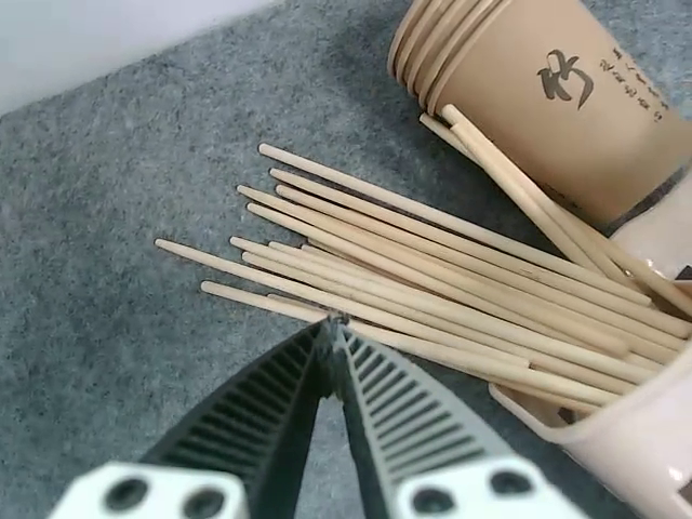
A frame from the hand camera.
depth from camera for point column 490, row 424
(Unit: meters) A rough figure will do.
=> Somewhere near 0.22 m.
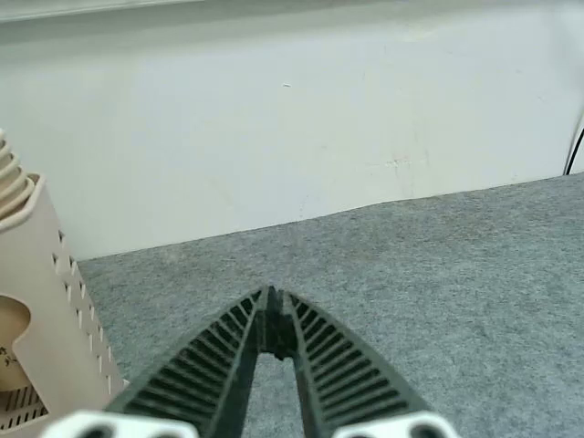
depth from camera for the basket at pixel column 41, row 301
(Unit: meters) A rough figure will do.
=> Somewhere near 0.18 m.
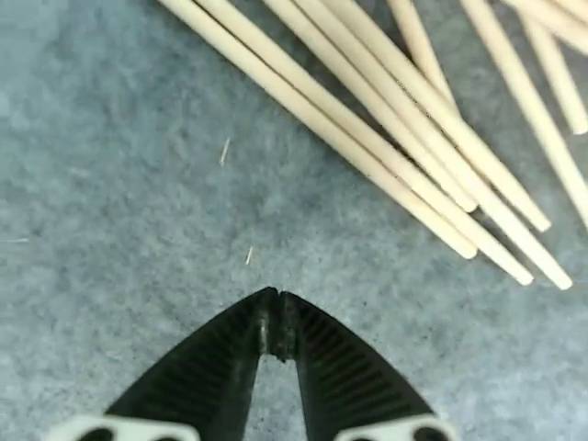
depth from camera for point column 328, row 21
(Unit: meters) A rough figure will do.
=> Somewhere near 0.12 m.
